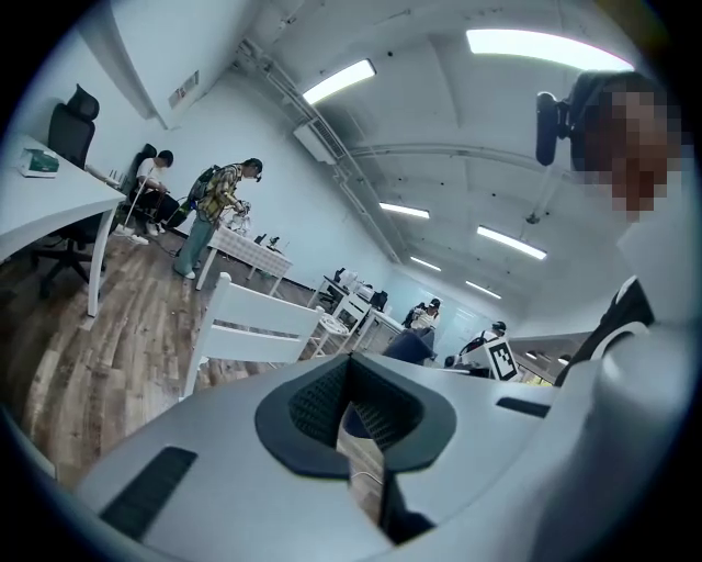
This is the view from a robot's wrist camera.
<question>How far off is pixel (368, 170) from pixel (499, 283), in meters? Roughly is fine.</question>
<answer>5.56 meters.</answer>
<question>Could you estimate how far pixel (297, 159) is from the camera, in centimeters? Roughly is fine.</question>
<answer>296 centimeters.</answer>
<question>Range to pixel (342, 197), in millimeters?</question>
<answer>4174 millimeters.</answer>
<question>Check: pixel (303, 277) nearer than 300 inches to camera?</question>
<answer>Yes.</answer>
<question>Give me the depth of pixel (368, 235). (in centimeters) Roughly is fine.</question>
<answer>550 centimeters.</answer>
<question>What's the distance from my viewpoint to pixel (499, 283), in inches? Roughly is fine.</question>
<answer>179 inches.</answer>
